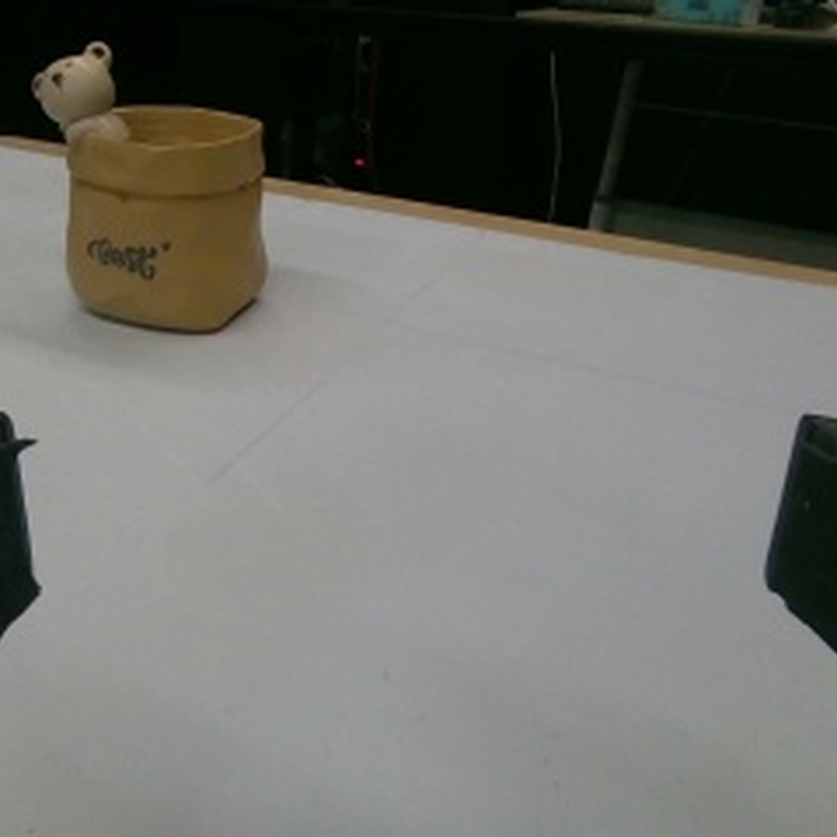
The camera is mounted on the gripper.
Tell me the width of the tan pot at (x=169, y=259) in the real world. around 7.6 cm
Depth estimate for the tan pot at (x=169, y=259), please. around 29.7 cm
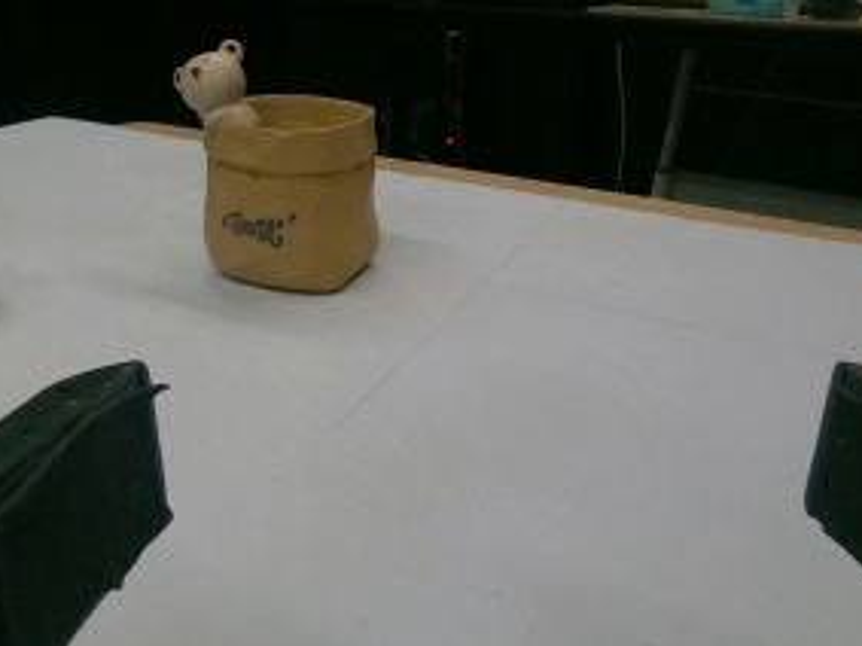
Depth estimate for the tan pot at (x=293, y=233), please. around 29.7 cm
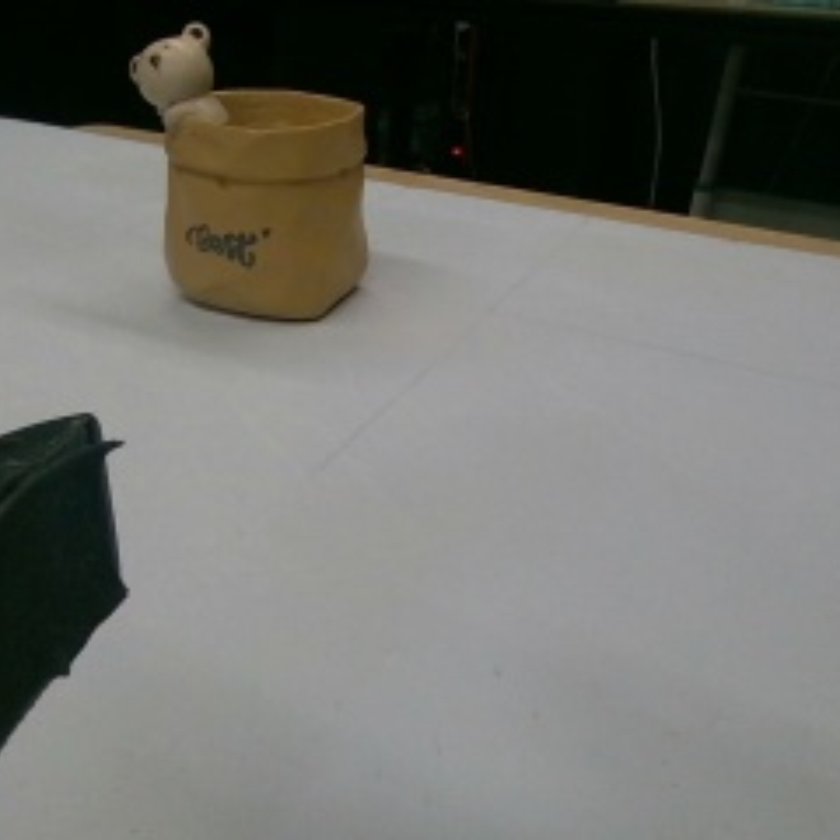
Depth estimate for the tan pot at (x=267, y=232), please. around 28.9 cm
